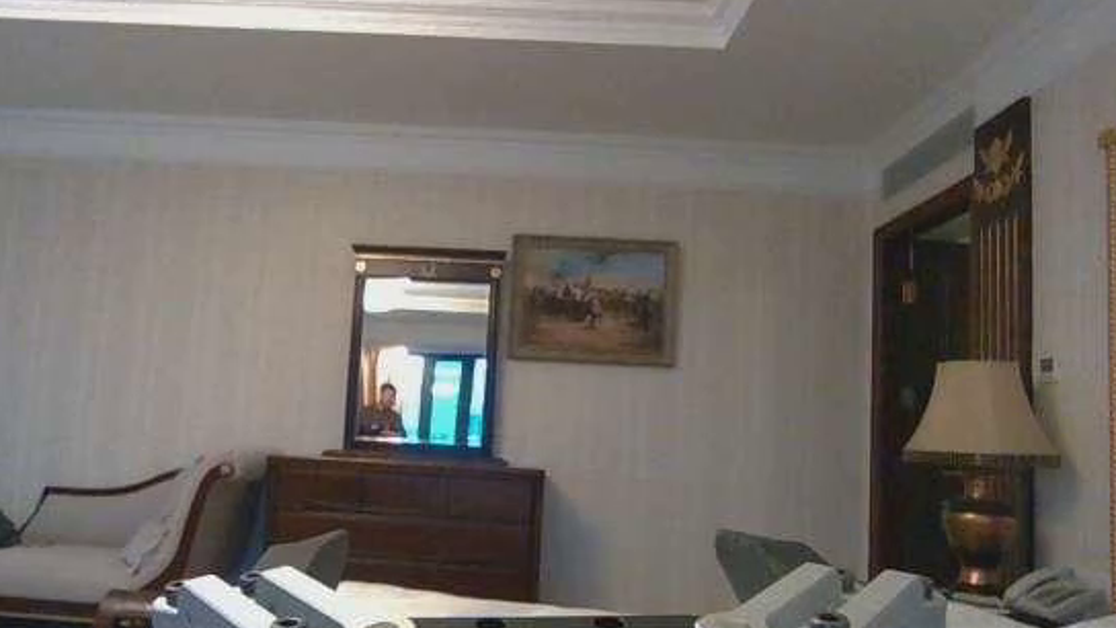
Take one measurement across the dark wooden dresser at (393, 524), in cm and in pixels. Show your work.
Physical size ≈ 109.6 cm
Edge pixels: (270, 516), (540, 534)
Size in pixels = sqrt((540 - 270)^2 + (534 - 516)^2) = 271 px
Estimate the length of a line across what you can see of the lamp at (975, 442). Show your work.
Physical size ≈ 55.0 cm
Edge pixels: (942, 362), (1013, 534)
Size in pixels = sqrt((1013 - 942)^2 + (534 - 362)^2) = 186 px
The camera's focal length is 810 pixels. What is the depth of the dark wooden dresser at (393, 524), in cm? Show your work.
Distance from the camera = focal length * physical size / size in pixels = 810 * 109.6 / 271 = 327.6 cm
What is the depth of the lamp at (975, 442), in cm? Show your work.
Distance from the camera = focal length * physical size / size in pixels = 810 * 55.0 / 186 = 239.5 cm
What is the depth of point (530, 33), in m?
2.95
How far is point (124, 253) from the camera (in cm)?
386.9
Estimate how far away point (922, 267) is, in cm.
360.7
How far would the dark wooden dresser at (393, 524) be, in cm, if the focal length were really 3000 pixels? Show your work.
Distance from the camera = focal length * physical size / size in pixels = 3000 * 109.6 / 271 = 1213.3 cm
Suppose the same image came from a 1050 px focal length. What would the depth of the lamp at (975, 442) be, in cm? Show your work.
Distance from the camera = focal length * physical size / size in pixels = 1050 * 55.0 / 186 = 310.5 cm
